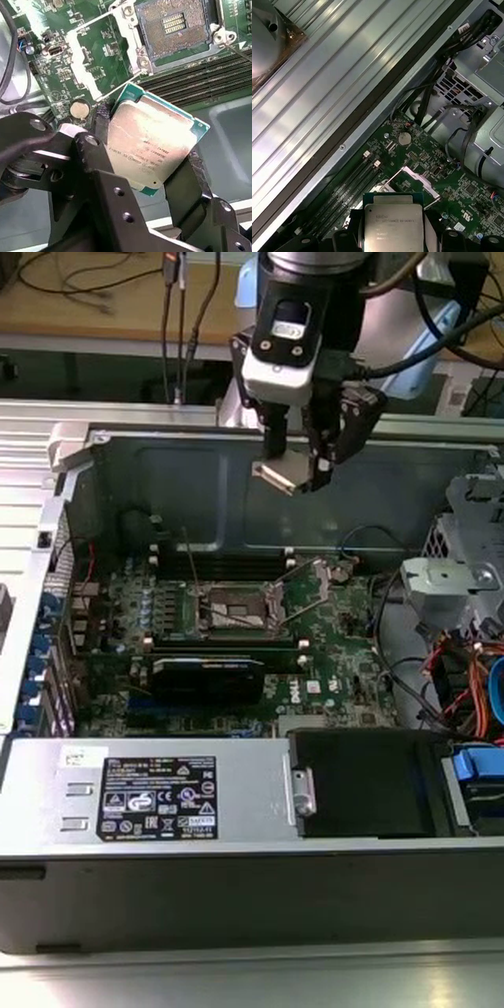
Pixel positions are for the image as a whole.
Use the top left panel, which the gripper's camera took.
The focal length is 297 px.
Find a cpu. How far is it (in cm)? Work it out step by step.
Location: (150, 147)
Opposite edges: (110, 122), (181, 162)
Span in the image = sqrt((181 - 110)^2 + (162 - 122)^2) = 81 px
Actual span: about 4.1 cm
Distance = focal length * actual span / span in the image = 297 * 4.1 / 81 = 15.0 cm
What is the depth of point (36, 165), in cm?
10.9
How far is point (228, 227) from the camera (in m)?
0.103
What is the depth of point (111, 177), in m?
0.094
